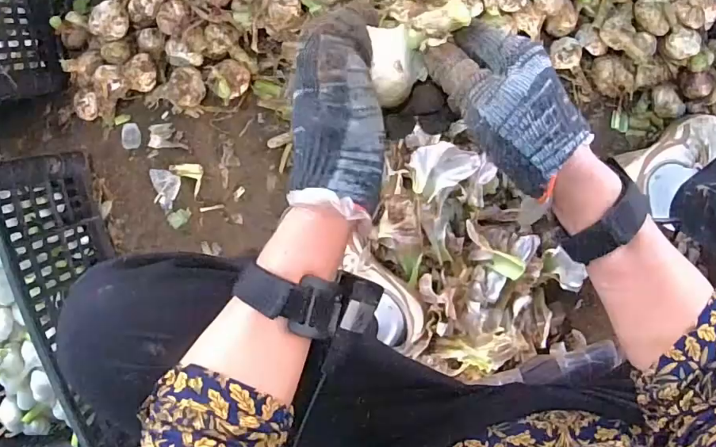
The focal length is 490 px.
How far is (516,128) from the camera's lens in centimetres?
24.5

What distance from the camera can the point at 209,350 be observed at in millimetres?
272

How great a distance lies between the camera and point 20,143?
676 mm

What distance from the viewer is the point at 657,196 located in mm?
521

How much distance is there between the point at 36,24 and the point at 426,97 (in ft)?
2.186

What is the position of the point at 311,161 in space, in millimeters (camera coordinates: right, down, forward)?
(-26, -35, 273)

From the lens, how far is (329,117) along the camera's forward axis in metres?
0.261

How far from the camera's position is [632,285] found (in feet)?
0.841

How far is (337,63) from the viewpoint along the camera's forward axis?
25.1cm

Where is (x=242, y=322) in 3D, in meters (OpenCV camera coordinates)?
(-0.067, 0.057, 0.272)

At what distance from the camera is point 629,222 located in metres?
0.244

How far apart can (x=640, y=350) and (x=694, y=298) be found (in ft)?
0.165

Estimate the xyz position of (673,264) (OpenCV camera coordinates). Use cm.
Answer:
(18.8, 2.4, 24.5)

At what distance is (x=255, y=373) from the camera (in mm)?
268
